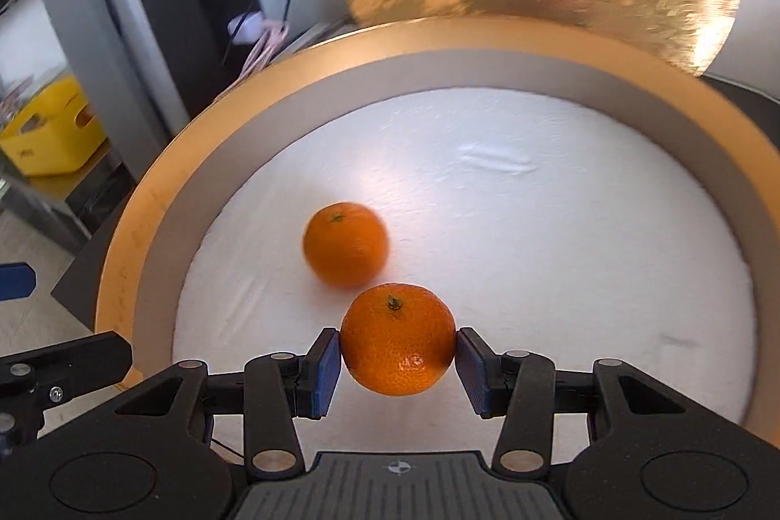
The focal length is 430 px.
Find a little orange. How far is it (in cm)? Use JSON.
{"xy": [396, 327], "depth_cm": 12.6}
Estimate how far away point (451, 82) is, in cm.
35.6
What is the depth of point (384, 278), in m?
0.233
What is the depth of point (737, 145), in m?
0.191
